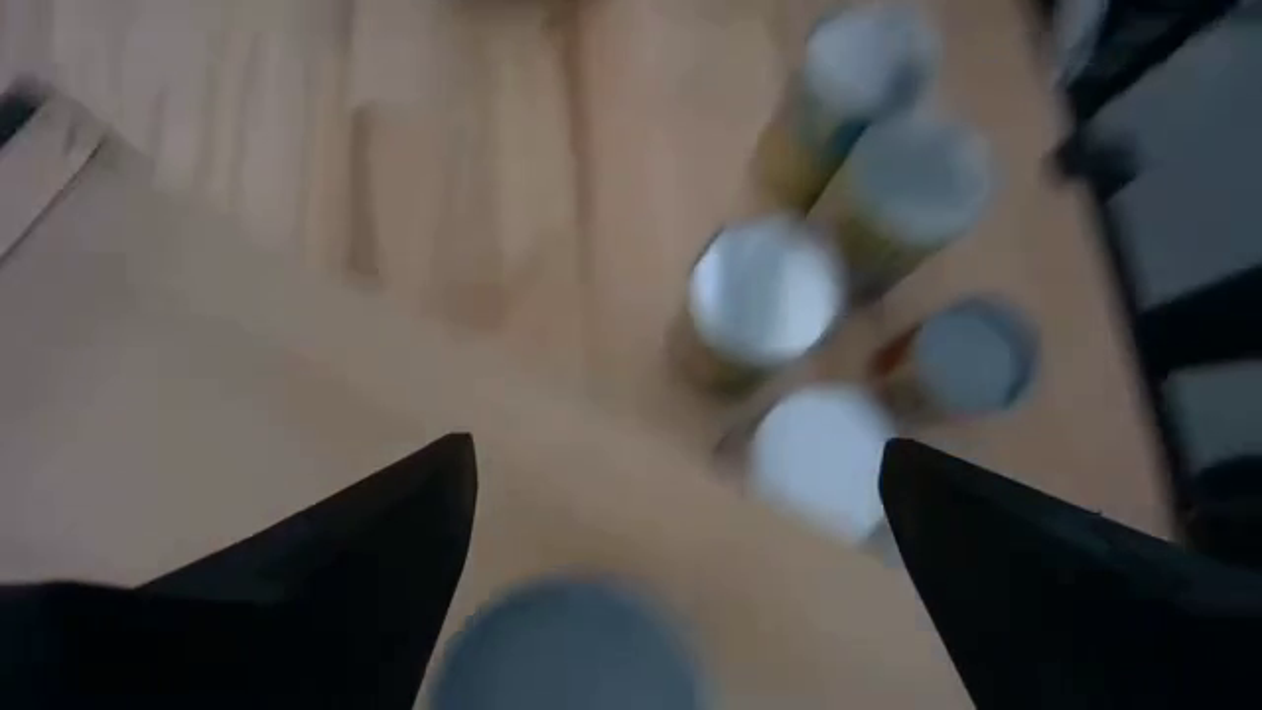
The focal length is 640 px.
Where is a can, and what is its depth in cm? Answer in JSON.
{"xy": [764, 304], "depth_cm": 28.1}
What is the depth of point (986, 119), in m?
0.44
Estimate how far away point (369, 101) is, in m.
0.40
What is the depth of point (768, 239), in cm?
29.2
